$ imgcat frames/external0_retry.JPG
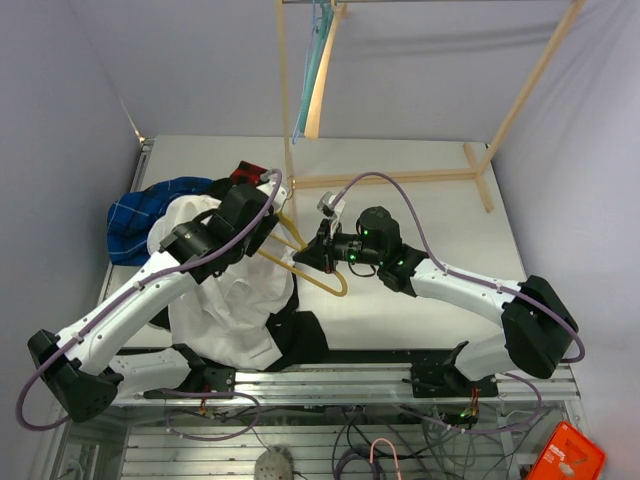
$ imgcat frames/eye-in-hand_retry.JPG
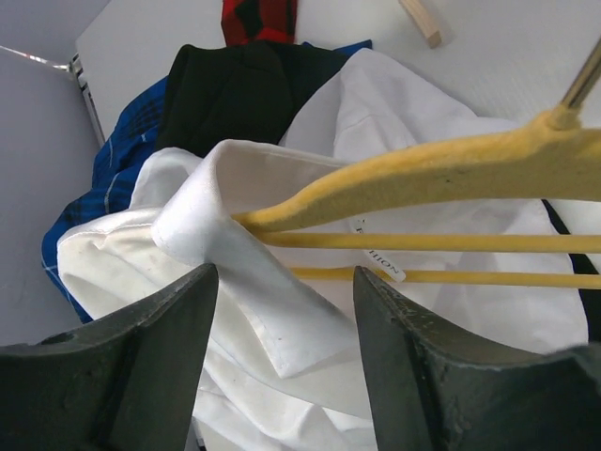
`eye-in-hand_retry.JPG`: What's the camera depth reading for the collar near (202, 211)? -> Approx. 11.8 cm
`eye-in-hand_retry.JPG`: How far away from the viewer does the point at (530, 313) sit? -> Approx. 23.6 cm
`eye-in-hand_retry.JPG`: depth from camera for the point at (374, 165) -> Approx. 9.2 cm
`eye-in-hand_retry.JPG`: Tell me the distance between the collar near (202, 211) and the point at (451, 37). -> Approx. 32.7 cm
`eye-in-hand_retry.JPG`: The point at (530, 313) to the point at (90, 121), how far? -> Approx. 69.0 cm
